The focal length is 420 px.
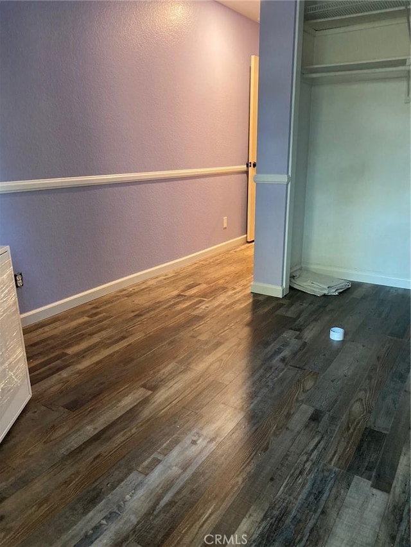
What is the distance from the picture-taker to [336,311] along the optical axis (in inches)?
121

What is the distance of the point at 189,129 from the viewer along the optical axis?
13.3 feet

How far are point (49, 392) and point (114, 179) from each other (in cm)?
184

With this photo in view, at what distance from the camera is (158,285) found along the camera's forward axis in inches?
145

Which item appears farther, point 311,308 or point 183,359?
point 311,308

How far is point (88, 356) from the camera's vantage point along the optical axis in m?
2.43

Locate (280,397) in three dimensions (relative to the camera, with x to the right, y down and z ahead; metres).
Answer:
(0.36, 0.60, 2.00)

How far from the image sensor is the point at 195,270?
4156mm

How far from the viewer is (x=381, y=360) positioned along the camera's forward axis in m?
2.36

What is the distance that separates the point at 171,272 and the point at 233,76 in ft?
7.40

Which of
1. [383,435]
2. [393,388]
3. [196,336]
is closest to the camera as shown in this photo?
[383,435]

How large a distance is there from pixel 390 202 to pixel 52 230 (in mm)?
2692

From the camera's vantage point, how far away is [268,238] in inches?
132

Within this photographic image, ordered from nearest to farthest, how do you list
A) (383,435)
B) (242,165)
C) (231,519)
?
1. (231,519)
2. (383,435)
3. (242,165)

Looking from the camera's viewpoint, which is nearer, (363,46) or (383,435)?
(383,435)

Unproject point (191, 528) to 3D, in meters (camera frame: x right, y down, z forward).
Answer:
(-0.04, 0.81, 1.32)

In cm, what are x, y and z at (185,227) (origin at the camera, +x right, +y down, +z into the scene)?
(-20, -47, 424)

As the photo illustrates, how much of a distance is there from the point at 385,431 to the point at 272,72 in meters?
2.49

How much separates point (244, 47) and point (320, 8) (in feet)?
5.80

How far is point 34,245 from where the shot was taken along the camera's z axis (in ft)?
9.25

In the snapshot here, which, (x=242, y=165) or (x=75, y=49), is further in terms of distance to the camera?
(x=242, y=165)

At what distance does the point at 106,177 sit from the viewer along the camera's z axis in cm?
325

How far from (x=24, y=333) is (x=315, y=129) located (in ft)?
9.37
